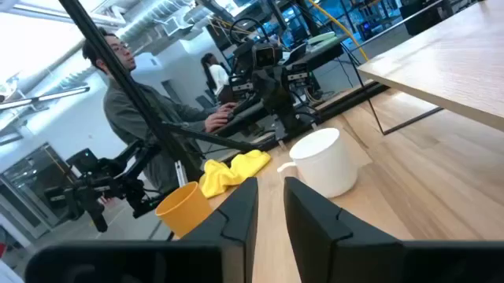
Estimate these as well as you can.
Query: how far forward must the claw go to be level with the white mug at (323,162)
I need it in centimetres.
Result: The axial distance from the jaws to the white mug at (323,162) is 25.5 cm.
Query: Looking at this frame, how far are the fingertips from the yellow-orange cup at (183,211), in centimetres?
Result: The yellow-orange cup at (183,211) lies roughly 33.2 cm from the fingertips.
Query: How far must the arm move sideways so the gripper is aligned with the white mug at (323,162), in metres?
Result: The lateral move that lines the hand up with the white mug at (323,162) is 0.099 m right.
